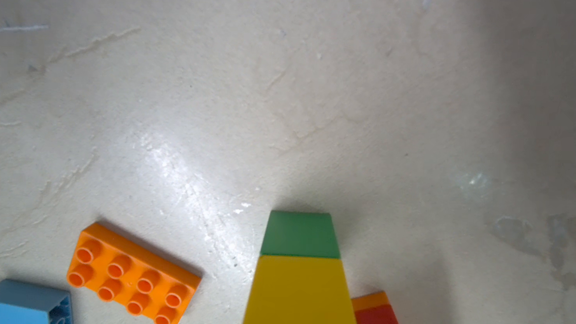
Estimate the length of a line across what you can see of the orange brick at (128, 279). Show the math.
Physical span: about 3.3 cm
Edge pixels: (117, 302), (144, 249)
Apparent span = sqrt((144 - 117)^2 + (302 - 249)^2) = 59 px
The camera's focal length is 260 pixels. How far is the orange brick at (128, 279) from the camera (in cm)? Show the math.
Distance from the camera = focal length * physical span / apparent span = 260 * 3.3 / 59 = 14.5 cm
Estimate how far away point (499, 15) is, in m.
0.109
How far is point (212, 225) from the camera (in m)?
0.142
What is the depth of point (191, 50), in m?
0.115
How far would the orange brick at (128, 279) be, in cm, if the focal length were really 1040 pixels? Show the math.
Distance from the camera = focal length * physical span / apparent span = 1040 * 3.3 / 59 = 58.2 cm
